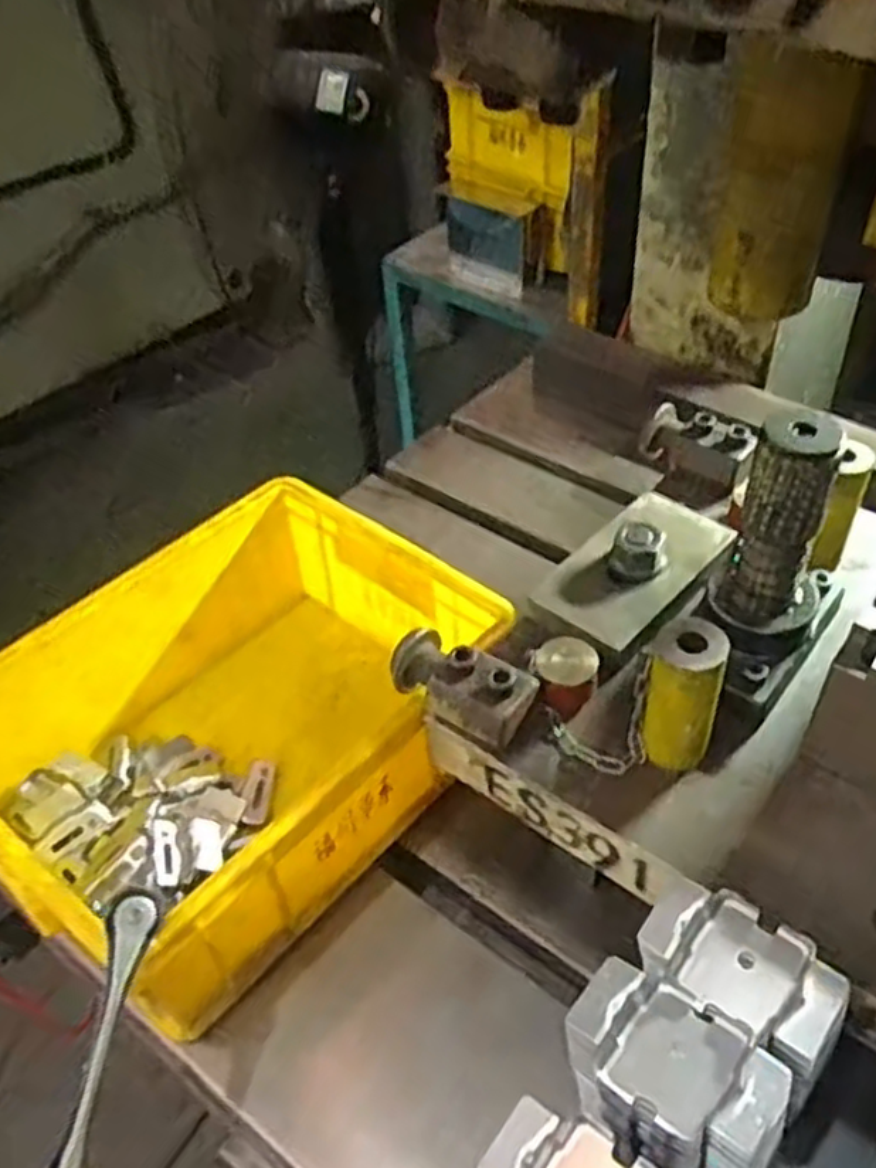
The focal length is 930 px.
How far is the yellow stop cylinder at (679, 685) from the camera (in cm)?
52.6
